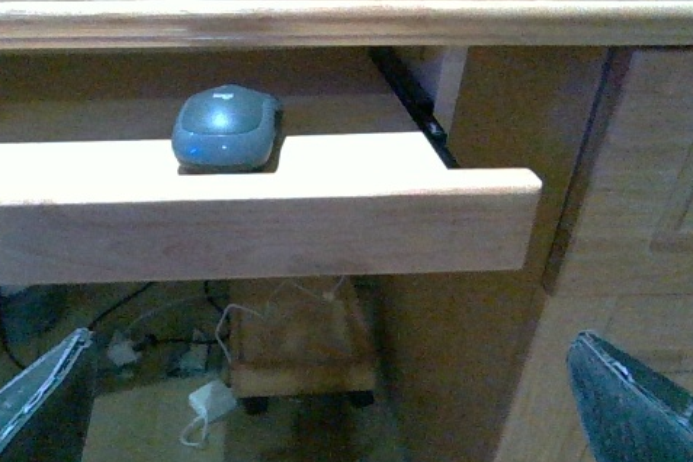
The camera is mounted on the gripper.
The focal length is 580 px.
**What's the approach-axis offset to the tray located at [177, 217] from the fingertips? Use metres.**
0.140 meters.

**what's the side-to-side gap from the fingers to the tray located at [177, 217]
Use metres.**
Left: 0.052 meters.

